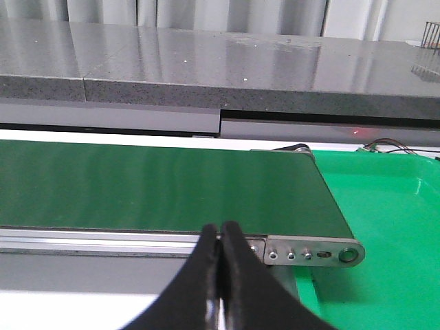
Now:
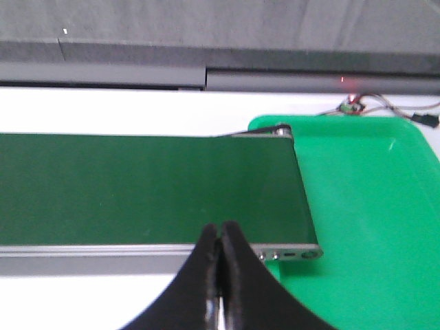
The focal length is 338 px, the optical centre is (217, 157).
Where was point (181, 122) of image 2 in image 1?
hidden
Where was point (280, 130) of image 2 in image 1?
[299, 149]
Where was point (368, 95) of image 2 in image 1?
[384, 141]
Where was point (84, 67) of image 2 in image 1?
[104, 108]
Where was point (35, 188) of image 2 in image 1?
[37, 181]
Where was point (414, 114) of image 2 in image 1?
[436, 157]
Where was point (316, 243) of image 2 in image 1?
[355, 239]
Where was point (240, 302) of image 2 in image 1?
on the gripper
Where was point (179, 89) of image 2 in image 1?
[193, 136]
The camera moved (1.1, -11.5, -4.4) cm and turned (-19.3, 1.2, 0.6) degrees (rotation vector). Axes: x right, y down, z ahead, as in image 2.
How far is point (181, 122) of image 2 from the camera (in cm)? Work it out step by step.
In image 1: hidden, so can't triangulate
Depth ~ 53.6 cm
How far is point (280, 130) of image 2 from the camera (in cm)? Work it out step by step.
In image 1: (299, 149)
Lens distortion: small
With the camera's turn undone = (299, 149) rotated by (19.3, -1.2, -0.6) degrees = (296, 29)
Shift in y = 29 - 130 = -101 px
Pixels from centre = 29 - 157 = -128 px
Depth = (focal length * move down - pixels from centre * move ahead) / shift = (338 * (-11.5) - (-128) * (-4.4)) / (-101) = (-3887 - 563.2) / (-101) = -4450.2 / (-101) = 44.1 cm
